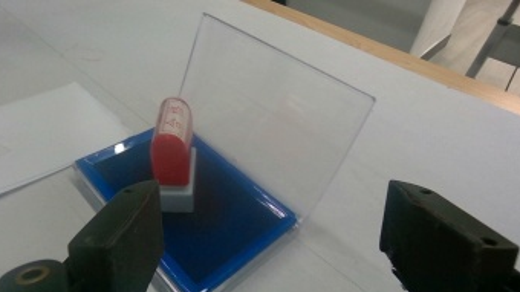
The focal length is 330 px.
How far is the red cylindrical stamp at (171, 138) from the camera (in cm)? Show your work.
Actual size: about 4.9 cm
Opposite edges: (168, 183), (174, 98)
Size in the image = sqrt((174 - 168)^2 + (183 - 98)^2) = 85 px
Depth = focal length * actual size / size in the image = 330 * 4.9 / 85 = 19.0 cm
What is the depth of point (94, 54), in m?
0.369
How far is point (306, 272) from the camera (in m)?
0.200
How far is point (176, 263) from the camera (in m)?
0.180
